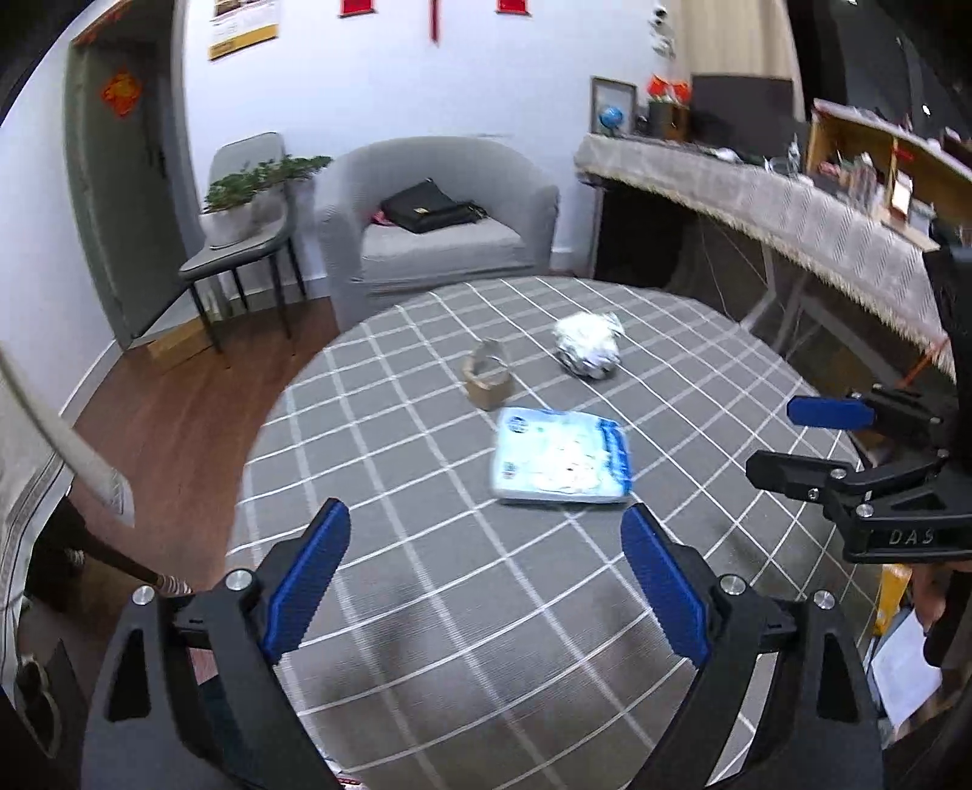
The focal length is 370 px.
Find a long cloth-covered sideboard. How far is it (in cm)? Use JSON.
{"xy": [760, 201], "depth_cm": 62.9}
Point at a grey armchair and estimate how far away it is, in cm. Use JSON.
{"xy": [438, 243], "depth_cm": 100.0}
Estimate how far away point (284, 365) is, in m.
1.195
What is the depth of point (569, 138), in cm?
133.6
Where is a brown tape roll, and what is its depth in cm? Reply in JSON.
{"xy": [486, 383], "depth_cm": 24.2}
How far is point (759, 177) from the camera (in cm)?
60.3
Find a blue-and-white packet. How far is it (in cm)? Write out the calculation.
Position in the image: (562, 456)
Endpoints: (493, 453), (630, 461)
Size in pixels = sqrt((630 - 493)^2 + (461 - 453)^2) = 137 px
Physical size ≈ 7.6 cm
Depth = focal length * physical size / size in pixels = 370 * 7.6 / 137 = 20.5 cm
